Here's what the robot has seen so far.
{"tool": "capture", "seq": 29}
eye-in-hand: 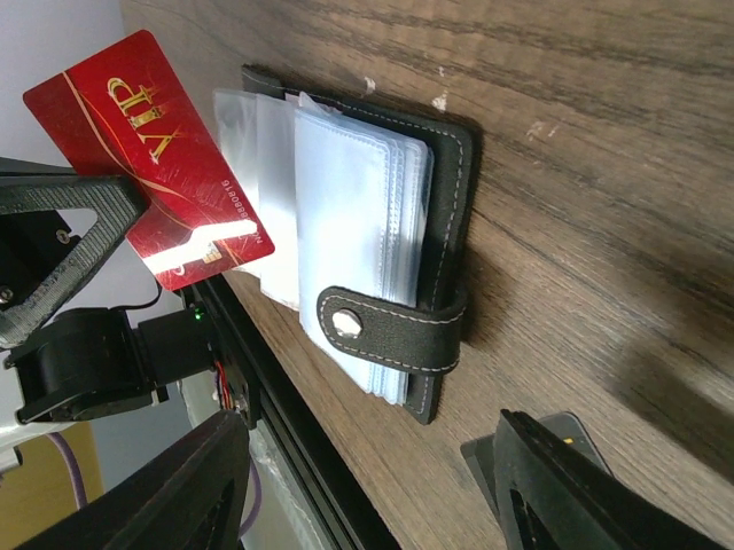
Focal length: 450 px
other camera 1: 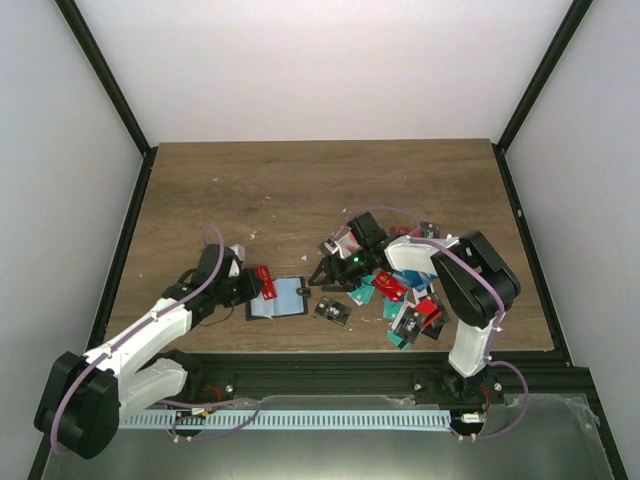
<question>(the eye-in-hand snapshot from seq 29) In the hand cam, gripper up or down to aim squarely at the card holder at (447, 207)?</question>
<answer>up</answer>
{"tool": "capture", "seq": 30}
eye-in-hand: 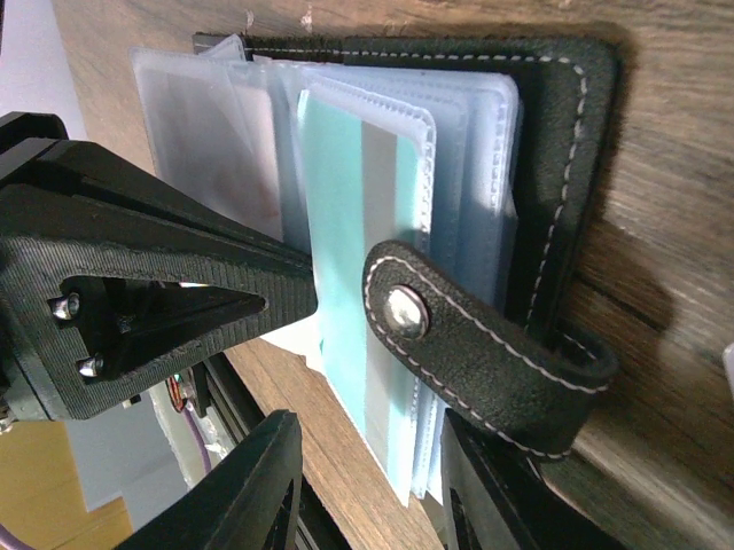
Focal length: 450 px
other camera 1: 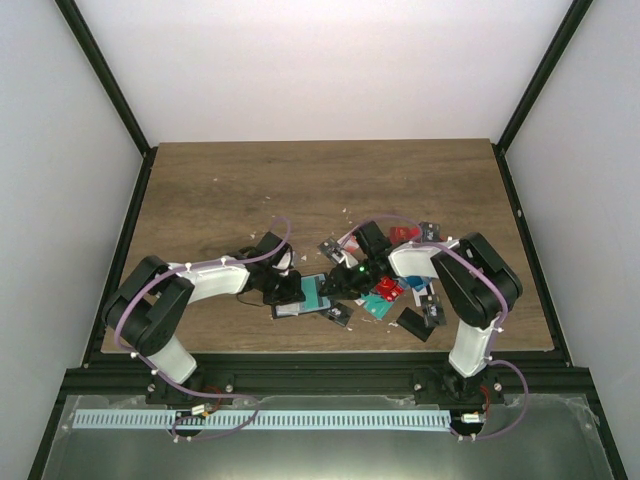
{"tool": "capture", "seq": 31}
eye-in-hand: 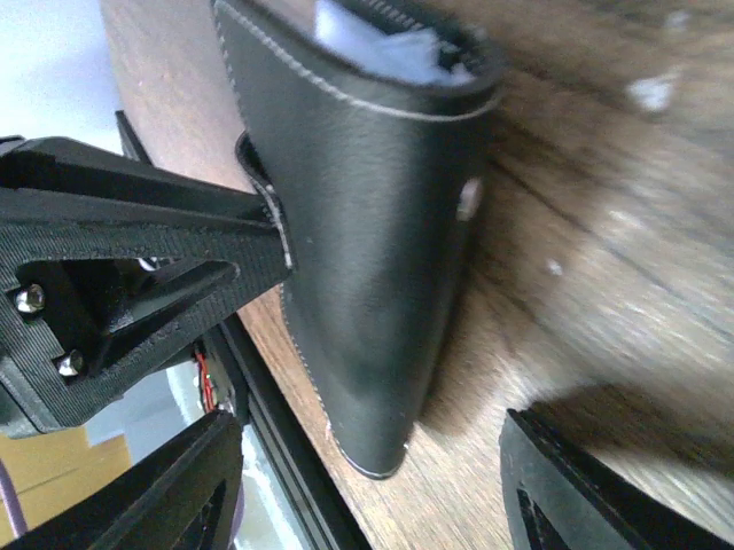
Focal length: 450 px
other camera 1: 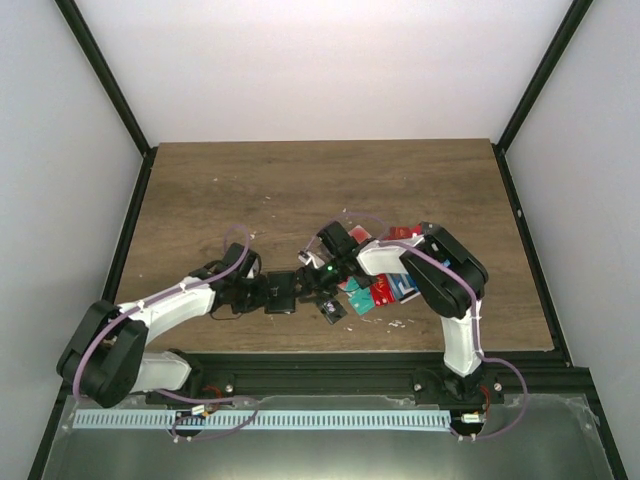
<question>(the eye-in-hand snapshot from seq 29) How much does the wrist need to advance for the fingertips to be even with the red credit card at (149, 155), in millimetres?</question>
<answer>88 millimeters</answer>
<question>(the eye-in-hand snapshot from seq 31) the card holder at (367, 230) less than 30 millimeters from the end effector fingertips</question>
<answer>no</answer>
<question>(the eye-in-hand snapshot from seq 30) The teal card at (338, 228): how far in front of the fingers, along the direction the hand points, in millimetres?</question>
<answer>25 millimeters</answer>
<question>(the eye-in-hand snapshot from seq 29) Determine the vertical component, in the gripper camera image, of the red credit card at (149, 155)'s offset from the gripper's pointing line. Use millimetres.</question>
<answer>up 43 millimeters</answer>
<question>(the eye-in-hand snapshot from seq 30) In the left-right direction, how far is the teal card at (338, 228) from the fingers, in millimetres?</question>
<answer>left 8 millimeters</answer>
